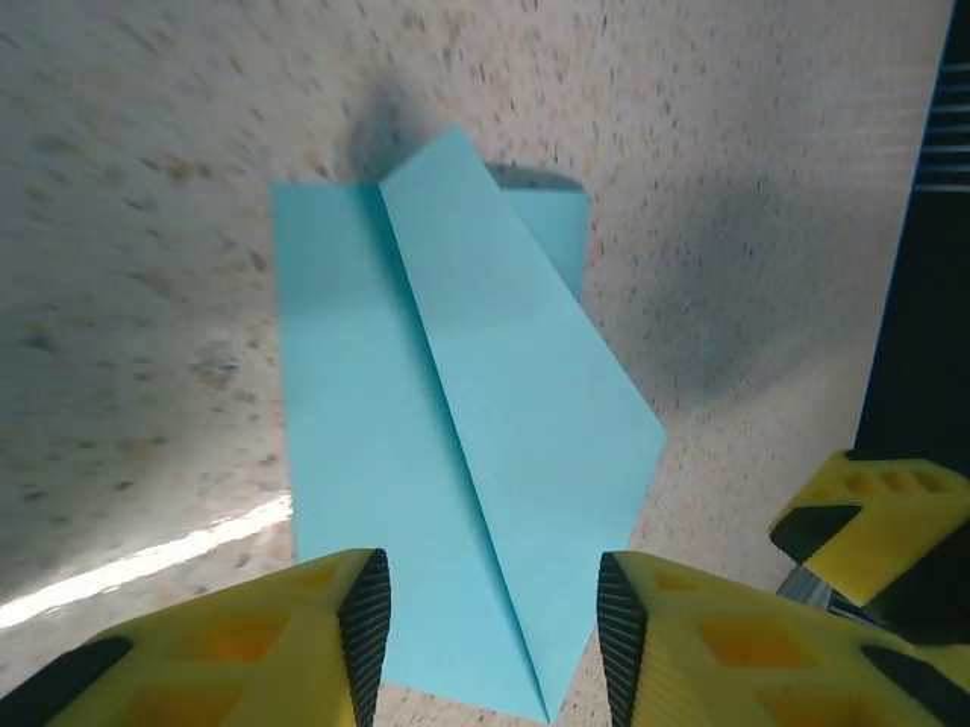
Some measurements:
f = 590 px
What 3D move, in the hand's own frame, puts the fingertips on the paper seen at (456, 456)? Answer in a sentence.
In the end effector's own frame, reaching the paper seen at (456, 456) takes a move of 1.0 cm left, 2.1 cm down and 6.2 cm forward.
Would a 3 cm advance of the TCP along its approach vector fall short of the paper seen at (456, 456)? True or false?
True
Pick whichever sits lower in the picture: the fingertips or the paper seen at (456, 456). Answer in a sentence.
In the picture, the fingertips appear lower than the paper seen at (456, 456).
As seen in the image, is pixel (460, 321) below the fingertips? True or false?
False.
